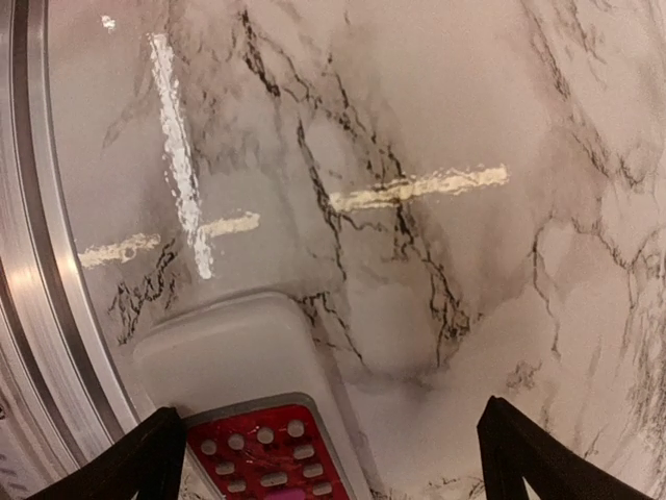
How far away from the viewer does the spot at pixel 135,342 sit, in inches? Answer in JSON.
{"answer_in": 4.2}
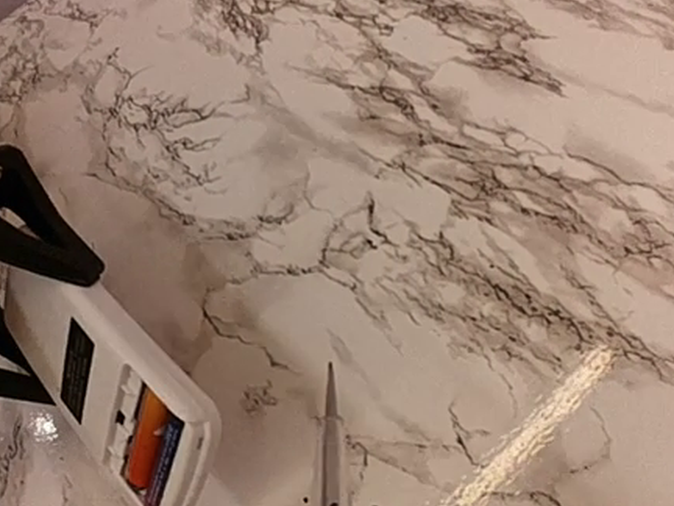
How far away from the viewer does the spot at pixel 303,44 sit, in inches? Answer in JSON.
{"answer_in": 13.8}
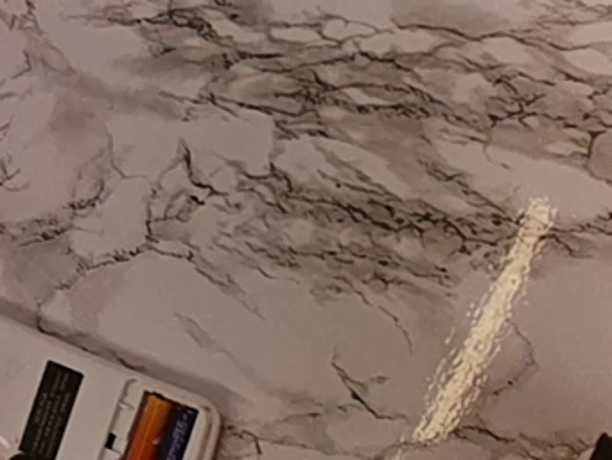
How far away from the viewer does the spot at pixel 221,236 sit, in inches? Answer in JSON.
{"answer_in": 9.5}
